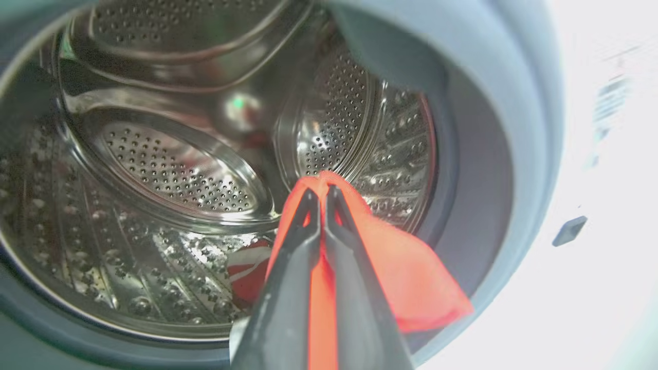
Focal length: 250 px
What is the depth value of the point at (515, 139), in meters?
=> From where the picture was taken, the point at (515, 139) is about 0.113 meters away.
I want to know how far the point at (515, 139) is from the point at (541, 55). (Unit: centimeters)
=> Between the point at (515, 139) and the point at (541, 55), the distance is 3.5 centimeters.
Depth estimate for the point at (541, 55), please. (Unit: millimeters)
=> Along the camera's viewing axis, the point at (541, 55) is 95 millimeters out.
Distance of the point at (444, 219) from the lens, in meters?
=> The camera is separated from the point at (444, 219) by 0.230 meters.
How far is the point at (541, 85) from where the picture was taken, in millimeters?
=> The estimated depth of the point at (541, 85) from the camera is 101 millimeters.
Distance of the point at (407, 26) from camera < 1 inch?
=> no
